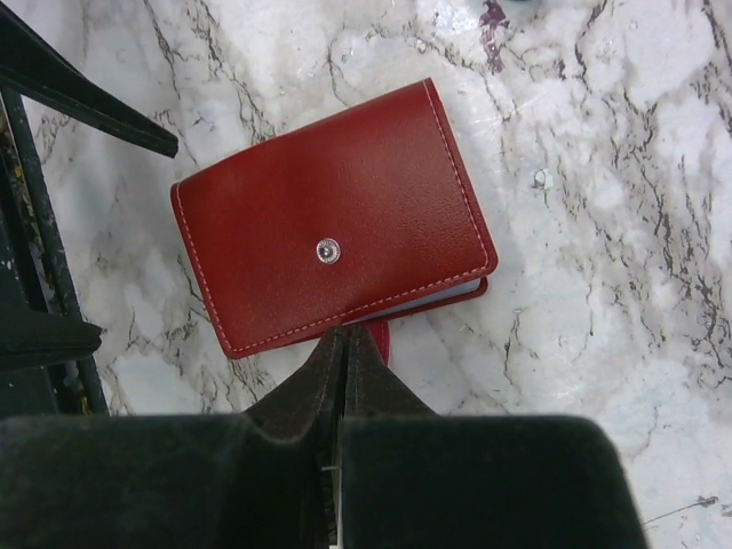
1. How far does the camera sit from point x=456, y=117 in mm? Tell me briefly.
Roughly 166 mm from the viewpoint.
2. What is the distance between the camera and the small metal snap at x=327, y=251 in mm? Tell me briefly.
Maybe 152 mm.
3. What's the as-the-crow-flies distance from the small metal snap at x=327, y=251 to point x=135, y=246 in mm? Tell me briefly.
The distance is about 106 mm.
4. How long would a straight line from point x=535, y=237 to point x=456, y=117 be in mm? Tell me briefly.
I'd say 53 mm.
